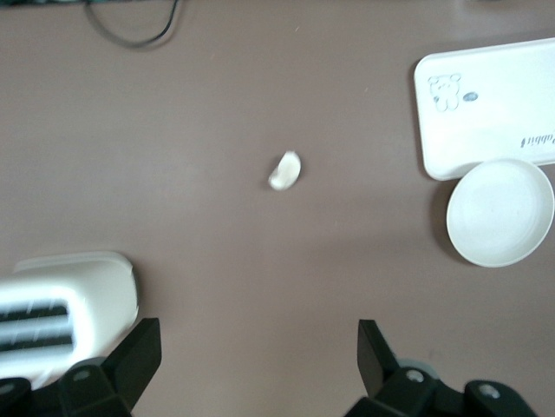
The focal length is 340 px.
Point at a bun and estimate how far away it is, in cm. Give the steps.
Pixel: (284, 171)
Opposite edges: (275, 189), (297, 155)
Size in the image = sqrt((297 - 275)^2 + (189 - 155)^2) = 40 px
Physical size: about 7.2 cm
Distance = focal length * physical size / size in the image = 340 * 7.2 / 40 = 61.2 cm
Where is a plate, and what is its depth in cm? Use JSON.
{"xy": [500, 213], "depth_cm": 62.5}
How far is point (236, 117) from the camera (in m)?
0.595
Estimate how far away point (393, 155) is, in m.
0.613
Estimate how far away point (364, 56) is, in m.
0.596
